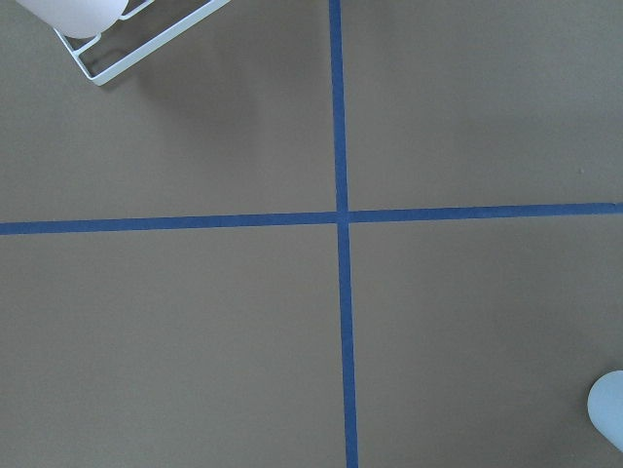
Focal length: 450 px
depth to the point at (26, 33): 15.3 in
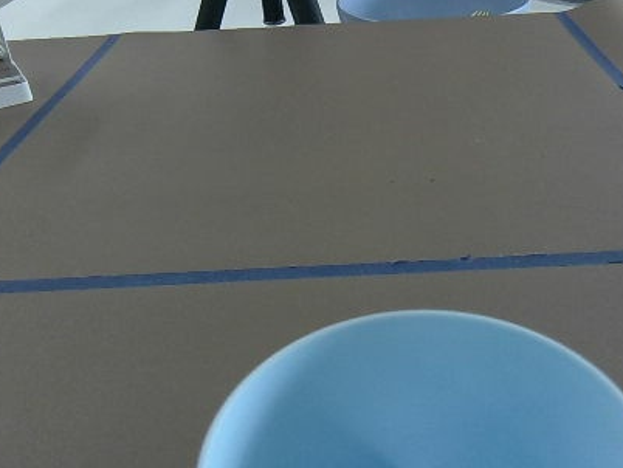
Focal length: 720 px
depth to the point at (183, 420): 10.0 in
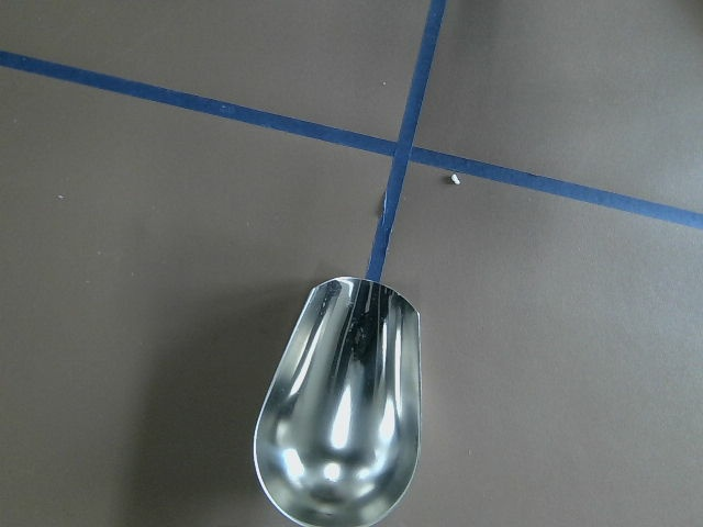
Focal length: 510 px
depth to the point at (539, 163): 13.6 in
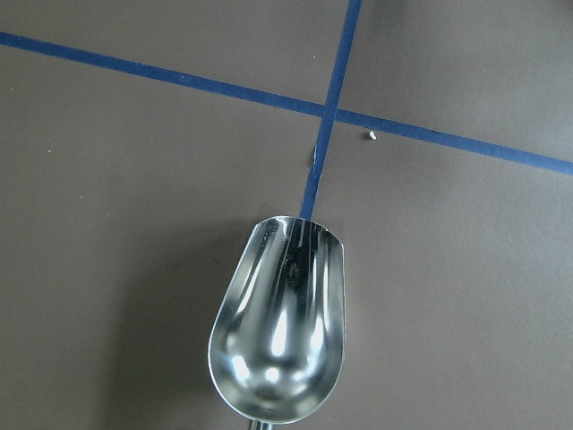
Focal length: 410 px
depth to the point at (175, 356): 13.2 in
